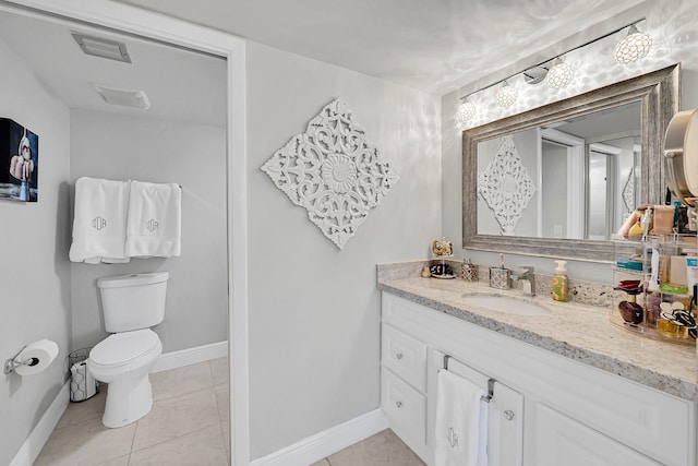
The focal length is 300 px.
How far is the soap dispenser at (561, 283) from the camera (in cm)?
144.4
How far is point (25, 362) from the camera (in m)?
1.48
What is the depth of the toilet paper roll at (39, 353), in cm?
153.5
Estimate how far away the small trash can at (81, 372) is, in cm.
215.4
